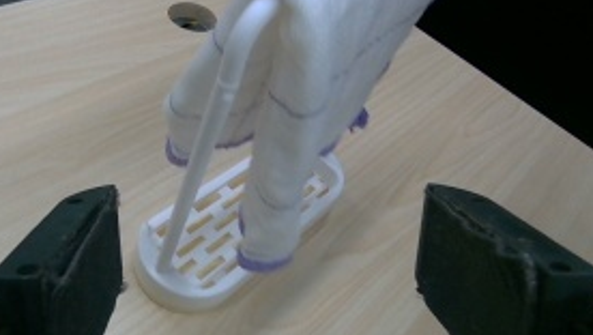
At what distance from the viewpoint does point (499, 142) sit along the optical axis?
0.485m

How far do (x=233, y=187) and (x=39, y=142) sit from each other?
0.135m

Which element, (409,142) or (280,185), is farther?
(409,142)

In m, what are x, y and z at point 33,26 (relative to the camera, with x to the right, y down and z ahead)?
(-0.219, -0.118, 0.365)

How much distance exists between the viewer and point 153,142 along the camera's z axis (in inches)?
13.06

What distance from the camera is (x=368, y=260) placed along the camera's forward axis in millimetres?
332

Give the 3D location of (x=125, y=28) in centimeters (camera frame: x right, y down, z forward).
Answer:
(-15.3, -12.4, 40.4)

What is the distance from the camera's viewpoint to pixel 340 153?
394 millimetres

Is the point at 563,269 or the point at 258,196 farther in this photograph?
the point at 258,196

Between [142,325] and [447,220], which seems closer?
[447,220]

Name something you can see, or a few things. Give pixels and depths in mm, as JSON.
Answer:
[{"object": "cloth", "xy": [327, 41], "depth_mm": 149}]

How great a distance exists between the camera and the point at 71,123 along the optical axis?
12.46 inches

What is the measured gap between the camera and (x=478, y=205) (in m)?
0.092

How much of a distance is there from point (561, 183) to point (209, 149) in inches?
16.42

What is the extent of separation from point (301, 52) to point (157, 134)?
220 mm

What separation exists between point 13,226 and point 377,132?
30.1cm

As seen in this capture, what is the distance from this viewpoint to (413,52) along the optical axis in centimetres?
54.4

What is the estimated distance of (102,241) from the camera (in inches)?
3.18
